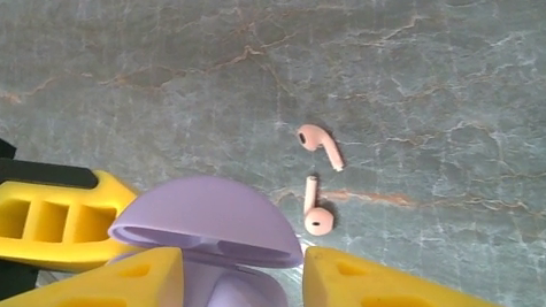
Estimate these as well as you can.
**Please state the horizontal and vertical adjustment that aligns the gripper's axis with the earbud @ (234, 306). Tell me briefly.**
Slide 0.2 centimetres left and 1.9 centimetres down.

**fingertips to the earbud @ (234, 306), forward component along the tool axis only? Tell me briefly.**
0.5 centimetres or so.

